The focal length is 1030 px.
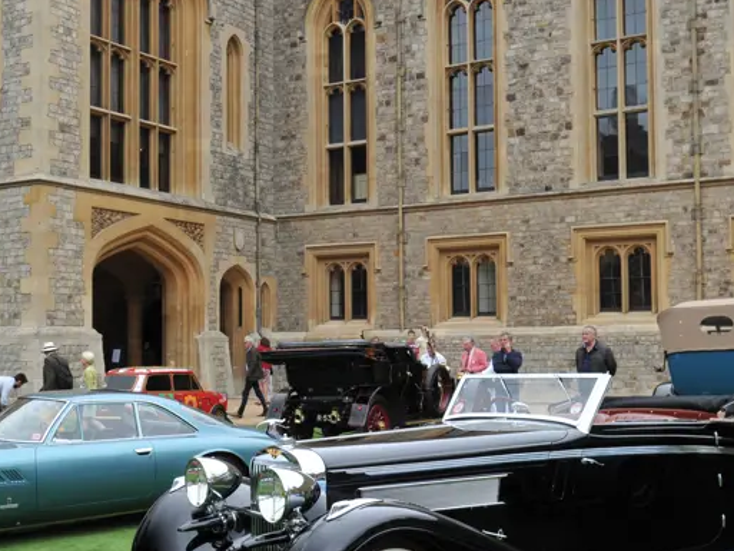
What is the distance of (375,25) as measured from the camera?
23.6 m

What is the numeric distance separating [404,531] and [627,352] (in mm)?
16733

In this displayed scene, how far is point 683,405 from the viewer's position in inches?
244

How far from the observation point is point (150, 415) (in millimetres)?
8015

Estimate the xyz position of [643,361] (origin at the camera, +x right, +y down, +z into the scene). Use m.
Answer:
(5.35, 1.66, 19.69)

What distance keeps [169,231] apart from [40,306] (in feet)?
12.0

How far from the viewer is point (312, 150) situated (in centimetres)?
2440

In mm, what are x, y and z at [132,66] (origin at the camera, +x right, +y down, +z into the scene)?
(-4860, -4330, 21903)

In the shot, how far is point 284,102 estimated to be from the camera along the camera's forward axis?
979 inches

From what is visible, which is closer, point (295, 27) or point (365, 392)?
point (365, 392)

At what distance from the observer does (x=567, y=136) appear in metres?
21.0

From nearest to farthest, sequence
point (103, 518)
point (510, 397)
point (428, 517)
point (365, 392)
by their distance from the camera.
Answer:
point (428, 517)
point (510, 397)
point (103, 518)
point (365, 392)

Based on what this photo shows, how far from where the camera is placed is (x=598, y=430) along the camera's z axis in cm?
494

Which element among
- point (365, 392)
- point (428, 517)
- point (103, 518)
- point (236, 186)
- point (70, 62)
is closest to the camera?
point (428, 517)

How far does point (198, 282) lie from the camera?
2250 centimetres

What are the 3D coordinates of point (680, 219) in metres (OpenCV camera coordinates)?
(6.10, -1.09, 19.85)

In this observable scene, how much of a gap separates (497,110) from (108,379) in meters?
10.3

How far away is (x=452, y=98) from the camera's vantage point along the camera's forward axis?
75.2ft

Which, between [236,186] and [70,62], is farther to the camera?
[236,186]

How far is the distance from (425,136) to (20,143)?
8.37 metres

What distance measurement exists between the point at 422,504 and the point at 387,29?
20.1 meters

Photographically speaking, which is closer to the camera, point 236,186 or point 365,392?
point 365,392

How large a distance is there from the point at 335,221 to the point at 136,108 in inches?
199
